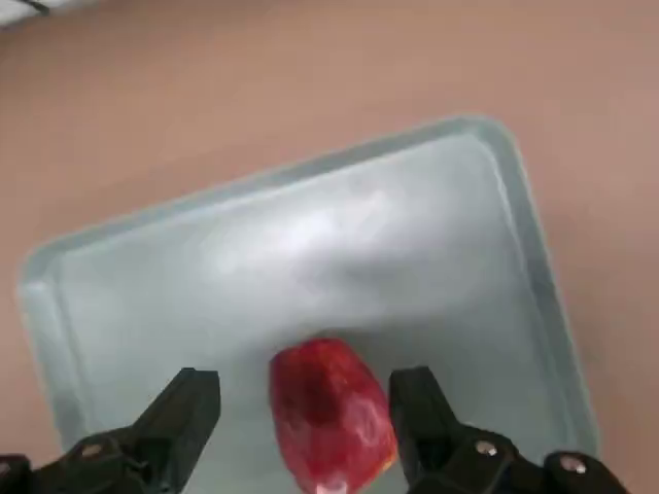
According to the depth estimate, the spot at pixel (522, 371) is 25.9 cm from the camera.
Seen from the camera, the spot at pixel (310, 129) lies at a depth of 26.9 cm.
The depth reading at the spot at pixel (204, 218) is 27.6 cm.
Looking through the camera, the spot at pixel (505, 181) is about 25.7 cm away.
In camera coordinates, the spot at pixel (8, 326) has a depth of 29.2 cm.
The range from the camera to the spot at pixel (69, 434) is 28.8 cm.
